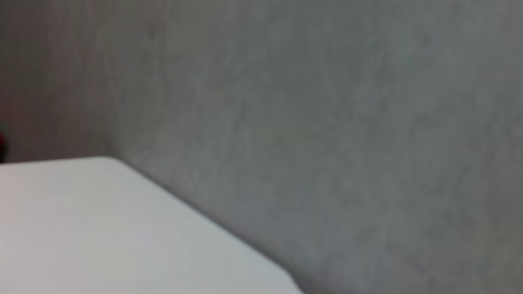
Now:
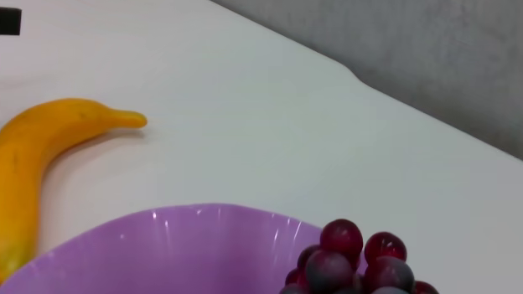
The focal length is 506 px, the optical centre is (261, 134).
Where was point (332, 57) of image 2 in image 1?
[275, 257]
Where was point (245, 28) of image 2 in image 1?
[197, 223]
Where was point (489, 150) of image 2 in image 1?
out of view
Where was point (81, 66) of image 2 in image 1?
[38, 268]
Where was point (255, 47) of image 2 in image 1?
[205, 245]
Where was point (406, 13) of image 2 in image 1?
[340, 231]
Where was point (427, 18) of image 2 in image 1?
[358, 238]
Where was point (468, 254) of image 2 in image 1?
out of view
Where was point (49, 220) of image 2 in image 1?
out of view
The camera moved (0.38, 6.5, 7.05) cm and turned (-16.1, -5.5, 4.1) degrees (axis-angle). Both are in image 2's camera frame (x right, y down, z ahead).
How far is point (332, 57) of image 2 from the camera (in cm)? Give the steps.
Same point in image 1: (275, 257)
Lens distortion: small
Corrected for the turn = (275, 257) rotated by (16.1, 5.5, -4.1) degrees = (327, 110)
Disparity in y = 110 - 57 = 53 px
Pixels from centre = 110 - 134 = -24 px
Depth = (focal length × move down - pixels from centre × move ahead) / disparity = (506 × 6.5 - (-24) × 7.05) / 53 = (3289 - (-169.2)) / 53 = 3458.2 / 53 = 65.2 cm
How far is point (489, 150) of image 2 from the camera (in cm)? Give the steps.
Same point in image 1: out of view, so can't triangulate
Depth by eye ≈ 50.6 cm
